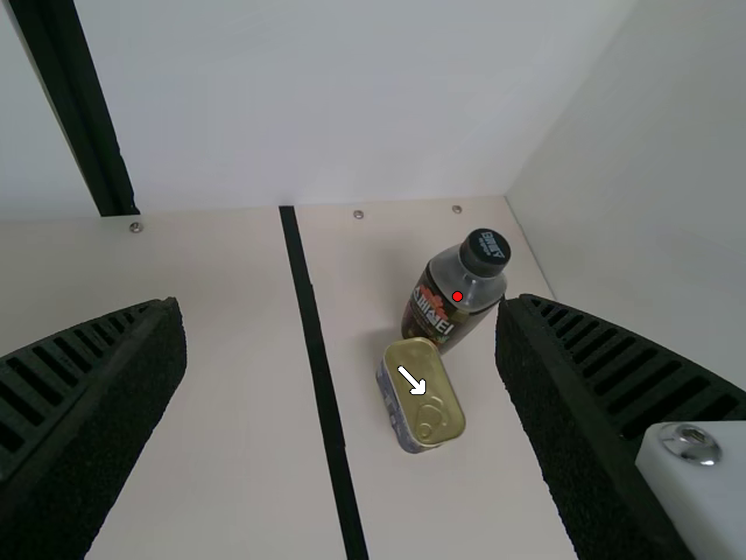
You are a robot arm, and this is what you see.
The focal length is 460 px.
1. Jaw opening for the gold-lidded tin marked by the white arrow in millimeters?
64 mm
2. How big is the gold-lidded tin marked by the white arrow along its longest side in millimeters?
101 mm
